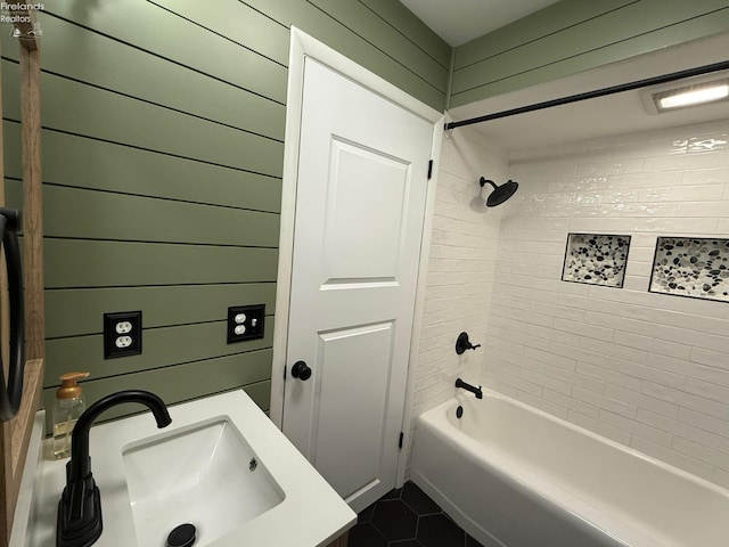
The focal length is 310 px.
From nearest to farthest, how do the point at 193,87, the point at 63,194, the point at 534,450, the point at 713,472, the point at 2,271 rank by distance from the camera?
the point at 2,271 → the point at 63,194 → the point at 193,87 → the point at 713,472 → the point at 534,450

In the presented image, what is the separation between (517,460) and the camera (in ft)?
6.62

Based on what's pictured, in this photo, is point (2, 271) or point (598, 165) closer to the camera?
point (2, 271)

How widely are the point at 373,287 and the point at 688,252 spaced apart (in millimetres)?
1627

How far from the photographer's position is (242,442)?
34.8 inches

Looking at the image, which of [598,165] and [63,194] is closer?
[63,194]

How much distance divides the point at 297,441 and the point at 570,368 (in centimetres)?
167

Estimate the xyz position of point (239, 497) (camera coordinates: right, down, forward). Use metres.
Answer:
(-0.32, 0.58, 0.80)

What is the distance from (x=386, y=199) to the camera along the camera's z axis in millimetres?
1440

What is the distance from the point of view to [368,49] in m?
1.28

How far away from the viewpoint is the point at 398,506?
1.71m

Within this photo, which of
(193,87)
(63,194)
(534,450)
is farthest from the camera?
(534,450)

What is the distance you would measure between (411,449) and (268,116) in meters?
1.89

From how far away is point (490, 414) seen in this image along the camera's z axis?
2.18m

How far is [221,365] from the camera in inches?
41.8

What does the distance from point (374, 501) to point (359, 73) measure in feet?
6.92

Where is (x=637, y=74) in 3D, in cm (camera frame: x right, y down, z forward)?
(107, -78, 122)

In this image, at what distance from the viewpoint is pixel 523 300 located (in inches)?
83.5

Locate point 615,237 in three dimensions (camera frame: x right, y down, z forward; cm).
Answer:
(147, -21, 182)

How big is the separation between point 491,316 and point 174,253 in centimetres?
206

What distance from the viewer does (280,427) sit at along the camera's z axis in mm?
1244

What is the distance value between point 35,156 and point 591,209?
93.8 inches

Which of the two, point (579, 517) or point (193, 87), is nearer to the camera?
point (193, 87)
